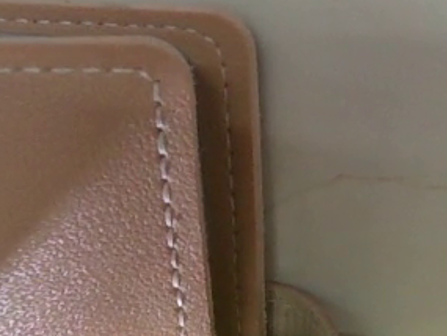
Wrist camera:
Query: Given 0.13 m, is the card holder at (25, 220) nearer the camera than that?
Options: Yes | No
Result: Yes
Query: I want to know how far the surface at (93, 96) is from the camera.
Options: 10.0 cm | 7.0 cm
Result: 7.0 cm
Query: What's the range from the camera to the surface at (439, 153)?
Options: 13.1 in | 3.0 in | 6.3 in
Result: 3.0 in
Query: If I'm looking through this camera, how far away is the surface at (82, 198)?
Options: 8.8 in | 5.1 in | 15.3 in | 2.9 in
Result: 2.9 in
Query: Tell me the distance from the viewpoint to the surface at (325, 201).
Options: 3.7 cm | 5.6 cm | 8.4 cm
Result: 8.4 cm
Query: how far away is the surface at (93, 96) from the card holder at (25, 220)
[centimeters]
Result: 1.8 cm
